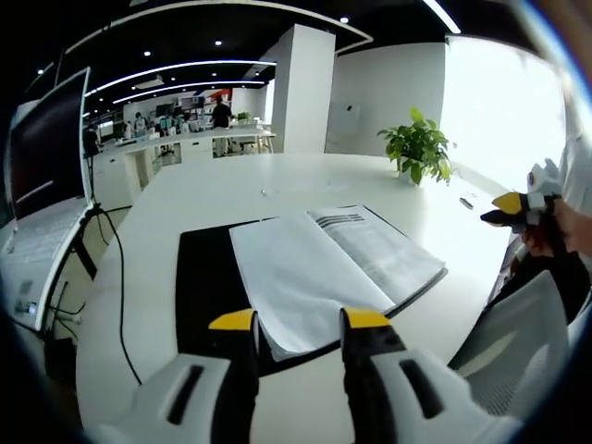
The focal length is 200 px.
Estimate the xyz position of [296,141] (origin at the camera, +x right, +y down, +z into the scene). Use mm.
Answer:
(-28, -1238, 2837)

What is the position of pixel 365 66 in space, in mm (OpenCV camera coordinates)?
(1229, -2841, 2541)

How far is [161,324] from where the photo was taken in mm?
192

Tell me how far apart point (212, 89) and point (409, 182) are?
22.594 ft

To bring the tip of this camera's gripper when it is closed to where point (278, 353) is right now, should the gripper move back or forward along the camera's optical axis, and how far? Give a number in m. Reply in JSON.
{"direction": "forward", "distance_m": 0.073}

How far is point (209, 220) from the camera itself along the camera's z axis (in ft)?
1.406

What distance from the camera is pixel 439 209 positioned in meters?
0.614

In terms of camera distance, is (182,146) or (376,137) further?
(376,137)

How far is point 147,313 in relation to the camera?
0.198 meters

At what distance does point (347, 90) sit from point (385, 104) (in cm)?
102.7

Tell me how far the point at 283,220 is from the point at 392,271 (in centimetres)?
25.5

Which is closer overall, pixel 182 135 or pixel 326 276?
pixel 326 276

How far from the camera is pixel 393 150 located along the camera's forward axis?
84.1cm

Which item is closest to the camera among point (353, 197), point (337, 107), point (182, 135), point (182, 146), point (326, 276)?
point (326, 276)

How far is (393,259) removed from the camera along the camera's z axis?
33.6 centimetres

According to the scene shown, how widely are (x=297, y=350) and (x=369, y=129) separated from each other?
3335 mm

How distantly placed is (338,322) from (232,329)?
0.187m

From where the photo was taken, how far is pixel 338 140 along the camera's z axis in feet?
11.549

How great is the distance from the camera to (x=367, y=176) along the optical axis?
87.1 centimetres

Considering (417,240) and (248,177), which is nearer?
(417,240)

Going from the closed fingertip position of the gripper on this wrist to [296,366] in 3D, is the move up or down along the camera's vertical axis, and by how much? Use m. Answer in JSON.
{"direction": "down", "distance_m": 0.106}

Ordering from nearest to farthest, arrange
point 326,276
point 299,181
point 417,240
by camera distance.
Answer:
point 326,276 → point 417,240 → point 299,181

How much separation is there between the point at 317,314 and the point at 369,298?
0.082 m

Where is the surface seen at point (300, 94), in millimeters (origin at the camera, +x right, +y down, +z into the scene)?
(27, -1885, 2446)

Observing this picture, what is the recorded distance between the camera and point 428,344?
0.188 metres

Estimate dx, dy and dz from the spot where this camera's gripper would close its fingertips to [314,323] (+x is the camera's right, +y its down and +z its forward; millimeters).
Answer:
(18, 72, 111)

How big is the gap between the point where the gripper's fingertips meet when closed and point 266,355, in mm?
126
